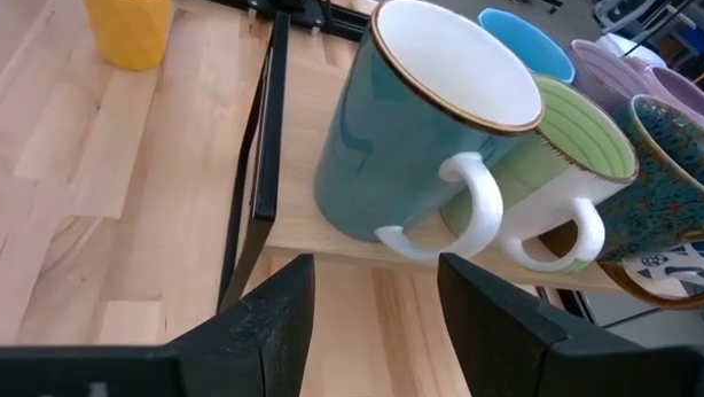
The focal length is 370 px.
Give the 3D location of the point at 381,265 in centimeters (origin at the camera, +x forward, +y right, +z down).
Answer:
(25.4, 2.0, 4.6)

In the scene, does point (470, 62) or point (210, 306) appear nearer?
point (470, 62)

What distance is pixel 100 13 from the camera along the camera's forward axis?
399 mm

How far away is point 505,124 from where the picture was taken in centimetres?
16.0

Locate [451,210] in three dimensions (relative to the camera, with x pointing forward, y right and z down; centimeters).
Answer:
(27.5, 7.3, 0.9)

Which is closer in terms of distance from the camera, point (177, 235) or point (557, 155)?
point (557, 155)

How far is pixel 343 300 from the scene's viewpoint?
383mm

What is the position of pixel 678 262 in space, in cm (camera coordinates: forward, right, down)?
(31.2, 27.3, 5.3)

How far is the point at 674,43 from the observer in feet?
10.252

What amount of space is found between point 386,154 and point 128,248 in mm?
274

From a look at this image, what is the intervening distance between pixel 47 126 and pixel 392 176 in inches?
14.92

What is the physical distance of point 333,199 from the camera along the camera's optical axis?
0.231 metres

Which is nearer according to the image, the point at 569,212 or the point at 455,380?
the point at 569,212

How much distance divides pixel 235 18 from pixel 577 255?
594mm

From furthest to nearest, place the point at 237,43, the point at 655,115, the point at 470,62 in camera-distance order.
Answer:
1. the point at 237,43
2. the point at 655,115
3. the point at 470,62

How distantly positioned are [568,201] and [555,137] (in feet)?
0.231

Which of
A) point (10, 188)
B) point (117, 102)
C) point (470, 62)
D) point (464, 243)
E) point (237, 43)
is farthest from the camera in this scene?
point (237, 43)

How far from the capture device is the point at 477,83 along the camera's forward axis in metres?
0.180

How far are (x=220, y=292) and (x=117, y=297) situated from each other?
0.083 meters

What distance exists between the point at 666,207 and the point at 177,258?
1.240 ft

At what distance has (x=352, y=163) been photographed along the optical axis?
20.1 cm

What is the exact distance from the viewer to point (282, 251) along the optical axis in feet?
0.749

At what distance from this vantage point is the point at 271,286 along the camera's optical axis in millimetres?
80
